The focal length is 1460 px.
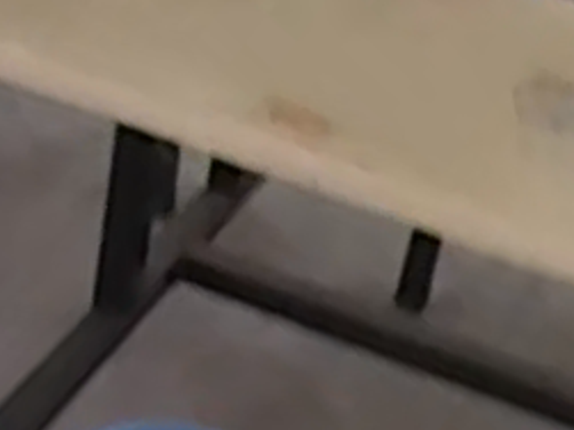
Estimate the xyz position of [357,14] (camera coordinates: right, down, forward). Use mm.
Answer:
(84, -242, 1803)

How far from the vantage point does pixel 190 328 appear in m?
2.360

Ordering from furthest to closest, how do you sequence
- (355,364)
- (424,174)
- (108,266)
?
1. (355,364)
2. (108,266)
3. (424,174)

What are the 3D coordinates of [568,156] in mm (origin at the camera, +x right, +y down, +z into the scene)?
(311, -64, 1676)

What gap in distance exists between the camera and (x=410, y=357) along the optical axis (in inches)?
89.34

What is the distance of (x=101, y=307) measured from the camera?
190.0 centimetres

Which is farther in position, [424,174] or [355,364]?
[355,364]

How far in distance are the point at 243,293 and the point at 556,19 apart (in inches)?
29.35

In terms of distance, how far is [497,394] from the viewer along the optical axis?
2158 mm

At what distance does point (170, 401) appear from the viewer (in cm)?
239.1

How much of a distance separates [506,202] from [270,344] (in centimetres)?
74.5

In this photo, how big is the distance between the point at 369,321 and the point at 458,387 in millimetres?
242

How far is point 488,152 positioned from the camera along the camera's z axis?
1.725 meters

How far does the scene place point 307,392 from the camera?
2349mm

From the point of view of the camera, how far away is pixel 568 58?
176.8cm

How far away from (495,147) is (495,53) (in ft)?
0.420

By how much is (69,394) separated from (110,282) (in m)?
0.178

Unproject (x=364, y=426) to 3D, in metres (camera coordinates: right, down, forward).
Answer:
(0.119, 0.328, 2.285)

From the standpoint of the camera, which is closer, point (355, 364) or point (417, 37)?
point (417, 37)

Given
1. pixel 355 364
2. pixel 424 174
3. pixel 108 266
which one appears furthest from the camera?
pixel 355 364

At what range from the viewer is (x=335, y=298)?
2.367 m

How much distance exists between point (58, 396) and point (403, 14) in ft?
2.059
